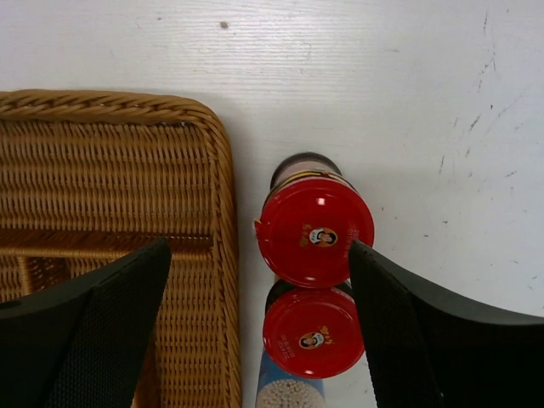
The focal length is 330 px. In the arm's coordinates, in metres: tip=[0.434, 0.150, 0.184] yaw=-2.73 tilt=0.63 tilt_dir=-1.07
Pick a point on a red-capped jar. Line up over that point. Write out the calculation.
Red-capped jar: pixel (312, 337)
Going straight down, the gripper lands at: (265, 222)
Gap right in the image: about 0.030 m
Gap up in the image: about -0.075 m
Image right, in the arm's axes = (cos(yaw), sin(yaw)) = (cos(-2.73), sin(-2.73)) = (-0.916, -0.400)
Image up, in the arm's axes = (-sin(yaw), cos(yaw)) = (0.400, -0.916)
Move = gap right * image right + gap up * image up = 0.030 * (-0.916, -0.400) + (-0.075) * (0.400, -0.916) = (-0.057, 0.057) m
New position = tip + move = (0.434, 0.150) + (-0.057, 0.057) = (0.377, 0.207) m
Distance to move = sqrt((-0.057)^2 + 0.057^2) = 0.081 m
Already lined up (within 0.02 m)? 0.081 >= 0.02, so no
